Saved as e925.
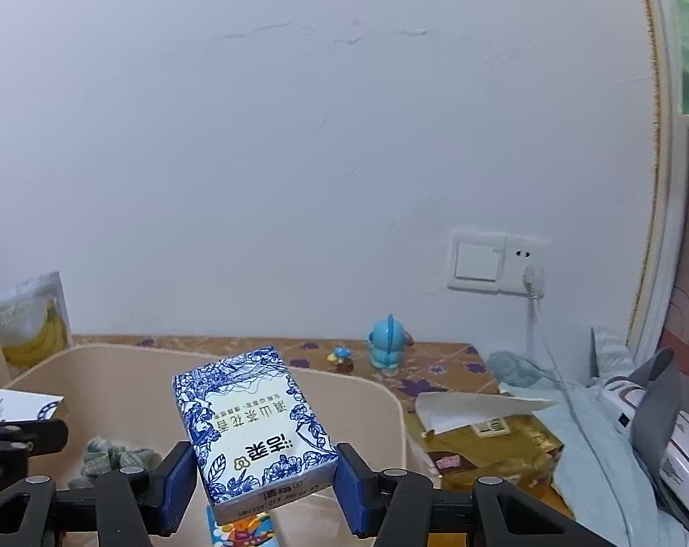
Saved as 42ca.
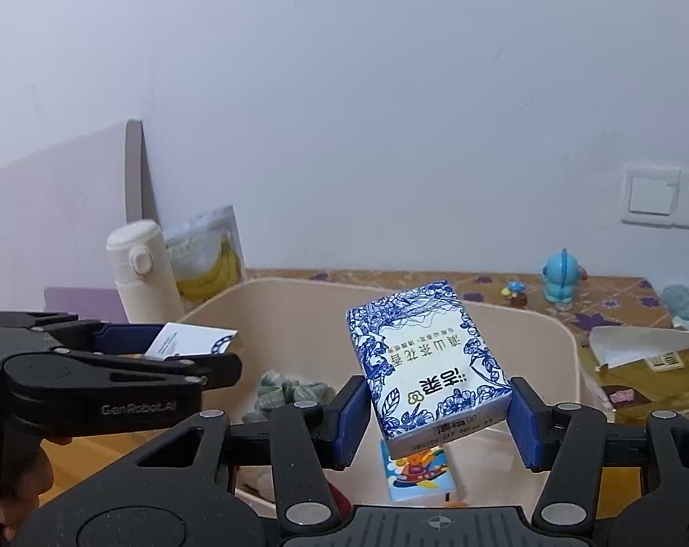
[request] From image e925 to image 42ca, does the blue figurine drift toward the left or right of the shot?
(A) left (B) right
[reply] (B) right
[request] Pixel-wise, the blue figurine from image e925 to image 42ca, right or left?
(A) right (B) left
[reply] (A) right
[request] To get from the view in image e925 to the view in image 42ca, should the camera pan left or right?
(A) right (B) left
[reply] (B) left
